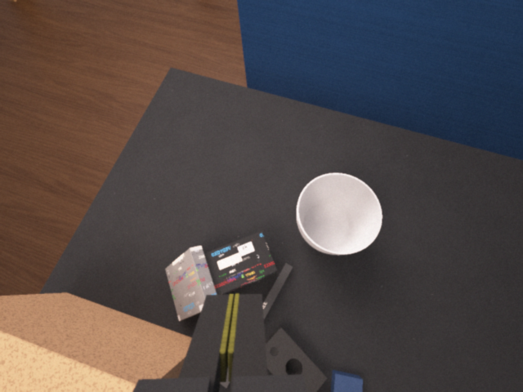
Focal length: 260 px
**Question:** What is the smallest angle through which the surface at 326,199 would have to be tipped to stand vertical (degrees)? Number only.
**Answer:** 20

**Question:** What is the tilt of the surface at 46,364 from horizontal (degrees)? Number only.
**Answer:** 0

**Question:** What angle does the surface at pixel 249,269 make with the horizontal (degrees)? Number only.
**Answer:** 0

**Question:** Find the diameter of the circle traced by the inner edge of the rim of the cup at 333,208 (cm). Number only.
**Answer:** 9

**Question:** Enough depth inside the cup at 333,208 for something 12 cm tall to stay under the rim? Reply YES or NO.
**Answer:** NO.

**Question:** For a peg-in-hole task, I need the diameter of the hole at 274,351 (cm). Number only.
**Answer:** 1

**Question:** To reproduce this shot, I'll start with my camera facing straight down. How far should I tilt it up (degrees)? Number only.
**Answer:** 19

